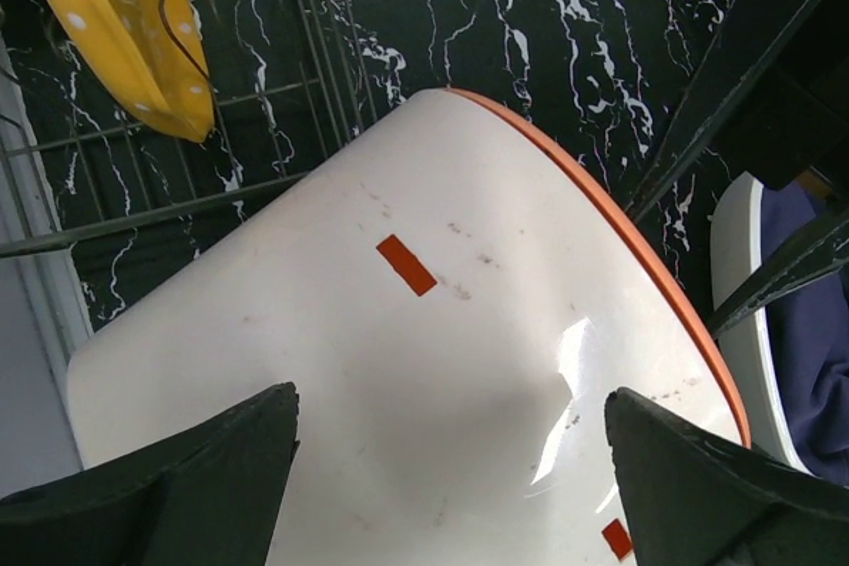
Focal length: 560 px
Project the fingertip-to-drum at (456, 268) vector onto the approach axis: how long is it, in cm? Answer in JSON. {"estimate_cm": 3.9}
